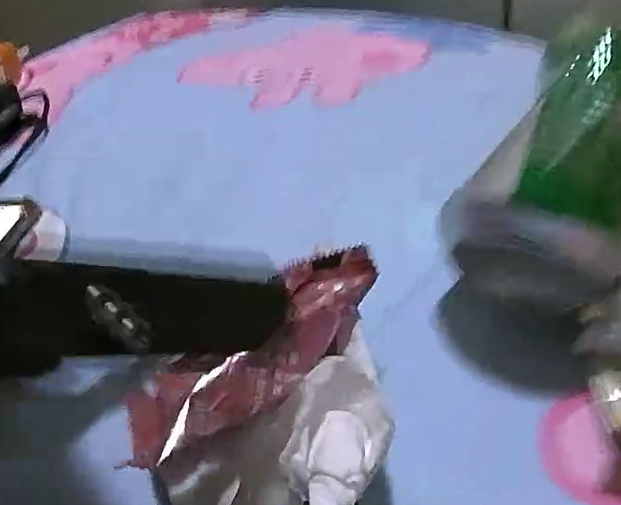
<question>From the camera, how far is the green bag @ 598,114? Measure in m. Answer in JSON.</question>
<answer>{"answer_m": 0.135}</answer>
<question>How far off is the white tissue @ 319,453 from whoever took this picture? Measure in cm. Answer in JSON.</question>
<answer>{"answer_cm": 11.7}</answer>
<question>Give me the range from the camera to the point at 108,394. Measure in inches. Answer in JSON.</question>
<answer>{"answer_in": 7.3}</answer>
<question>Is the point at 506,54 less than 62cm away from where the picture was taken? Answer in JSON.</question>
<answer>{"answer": true}</answer>
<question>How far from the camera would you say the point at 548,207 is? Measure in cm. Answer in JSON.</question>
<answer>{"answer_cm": 13.4}</answer>
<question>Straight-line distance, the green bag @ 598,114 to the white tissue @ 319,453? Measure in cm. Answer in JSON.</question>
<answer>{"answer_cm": 11.6}</answer>
